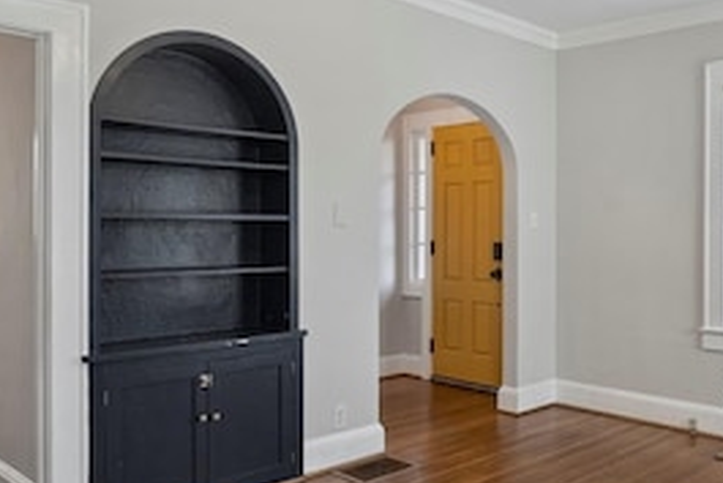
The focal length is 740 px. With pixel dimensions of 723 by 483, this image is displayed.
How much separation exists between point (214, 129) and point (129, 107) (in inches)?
15.2

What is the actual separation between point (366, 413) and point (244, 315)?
907mm

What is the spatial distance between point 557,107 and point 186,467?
11.5 feet

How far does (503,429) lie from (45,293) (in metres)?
2.83

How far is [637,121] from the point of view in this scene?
4897 mm

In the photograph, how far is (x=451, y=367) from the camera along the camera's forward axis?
6481 mm

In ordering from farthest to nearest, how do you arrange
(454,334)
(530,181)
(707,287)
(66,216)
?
(454,334) > (530,181) > (707,287) > (66,216)

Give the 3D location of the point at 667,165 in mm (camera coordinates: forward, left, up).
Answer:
(4720, -2079, 521)

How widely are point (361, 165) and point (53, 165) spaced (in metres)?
1.58

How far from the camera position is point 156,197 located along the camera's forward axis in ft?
12.9

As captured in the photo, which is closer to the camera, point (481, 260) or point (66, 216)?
point (66, 216)

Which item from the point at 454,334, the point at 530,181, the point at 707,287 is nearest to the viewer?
the point at 707,287

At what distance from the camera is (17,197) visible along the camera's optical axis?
3.85 meters

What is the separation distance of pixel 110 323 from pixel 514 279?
265 centimetres

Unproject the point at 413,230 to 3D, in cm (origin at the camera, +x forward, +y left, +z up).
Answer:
(701, -54, 11)

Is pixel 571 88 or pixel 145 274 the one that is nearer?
pixel 145 274

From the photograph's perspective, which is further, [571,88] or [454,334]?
[454,334]

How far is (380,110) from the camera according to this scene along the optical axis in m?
4.43

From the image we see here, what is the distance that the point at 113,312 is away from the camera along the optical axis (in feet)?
12.6

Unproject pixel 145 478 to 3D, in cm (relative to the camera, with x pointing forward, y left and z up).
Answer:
(361, 91, -105)

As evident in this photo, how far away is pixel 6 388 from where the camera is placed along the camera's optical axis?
4133 mm

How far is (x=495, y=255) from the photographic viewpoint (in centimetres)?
603

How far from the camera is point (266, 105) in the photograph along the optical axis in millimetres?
4050
